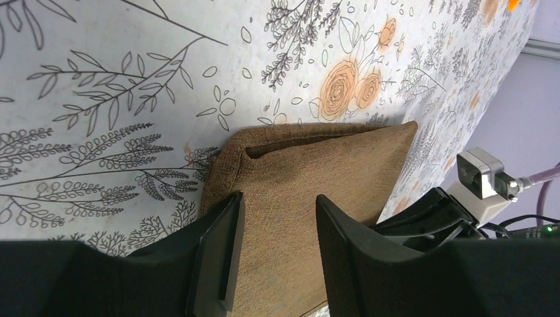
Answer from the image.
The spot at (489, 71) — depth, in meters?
around 0.523 m
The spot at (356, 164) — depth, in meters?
around 0.220 m
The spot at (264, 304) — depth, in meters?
around 0.238 m
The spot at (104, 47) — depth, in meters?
around 0.079 m
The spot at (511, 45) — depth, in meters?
around 0.566 m
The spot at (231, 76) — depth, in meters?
around 0.115 m
